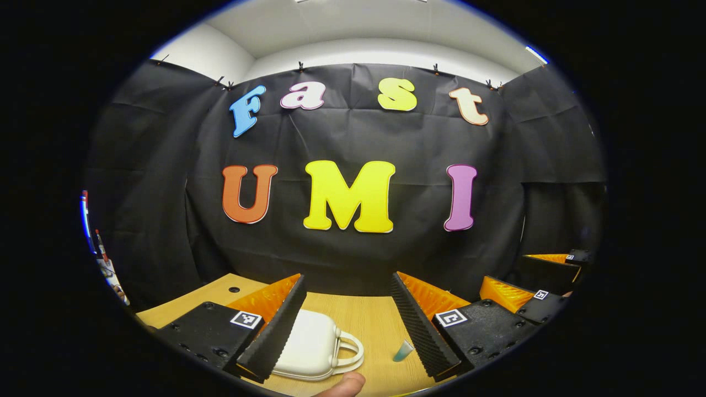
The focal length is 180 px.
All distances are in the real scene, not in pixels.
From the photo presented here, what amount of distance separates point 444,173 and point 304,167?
0.569m

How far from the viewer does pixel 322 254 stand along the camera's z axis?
0.655 metres

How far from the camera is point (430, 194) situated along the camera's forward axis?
2.101ft

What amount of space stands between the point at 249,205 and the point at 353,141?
54.7cm

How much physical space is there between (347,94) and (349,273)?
2.933 feet

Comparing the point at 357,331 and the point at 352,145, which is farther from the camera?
the point at 352,145

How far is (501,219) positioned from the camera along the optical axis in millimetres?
594

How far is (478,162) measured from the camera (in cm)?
61.5

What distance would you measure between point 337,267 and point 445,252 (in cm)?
45.6

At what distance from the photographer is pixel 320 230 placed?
2.160 ft

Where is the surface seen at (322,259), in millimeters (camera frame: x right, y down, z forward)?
(-118, 271, 654)

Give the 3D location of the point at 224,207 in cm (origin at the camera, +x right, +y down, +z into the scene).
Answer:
(-60.5, 3.6, 67.2)

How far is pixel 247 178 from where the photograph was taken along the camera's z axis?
0.681m

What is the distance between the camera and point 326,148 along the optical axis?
26.32 inches

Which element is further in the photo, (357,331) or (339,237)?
(339,237)

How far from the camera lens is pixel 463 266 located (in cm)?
62.0

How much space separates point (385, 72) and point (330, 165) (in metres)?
0.650

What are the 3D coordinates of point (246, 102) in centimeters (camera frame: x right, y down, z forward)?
(-57.6, -61.1, 68.2)

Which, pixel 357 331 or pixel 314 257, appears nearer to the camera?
pixel 357 331

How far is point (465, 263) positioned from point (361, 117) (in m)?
0.866

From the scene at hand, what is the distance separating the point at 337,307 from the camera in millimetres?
552
